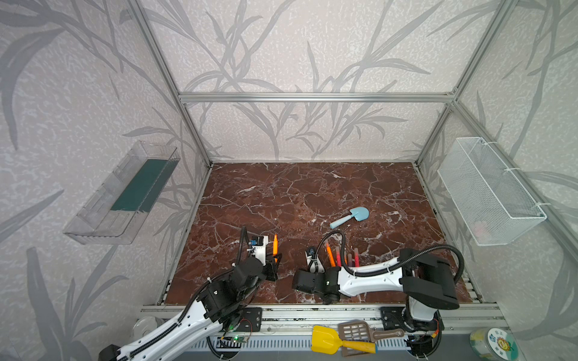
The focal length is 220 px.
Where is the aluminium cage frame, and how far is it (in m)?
(324, 312), 0.779 m
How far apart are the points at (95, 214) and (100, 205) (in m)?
0.029
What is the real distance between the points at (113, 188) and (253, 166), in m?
0.637
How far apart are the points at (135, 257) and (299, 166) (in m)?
0.798
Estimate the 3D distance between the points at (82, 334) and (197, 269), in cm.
34.0
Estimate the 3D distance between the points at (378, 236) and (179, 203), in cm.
90.5
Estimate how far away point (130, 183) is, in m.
0.715
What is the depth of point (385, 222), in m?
1.002
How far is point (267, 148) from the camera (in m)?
1.212
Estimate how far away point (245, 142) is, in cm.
118.3
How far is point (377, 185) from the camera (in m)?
1.141
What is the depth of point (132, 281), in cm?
73.8
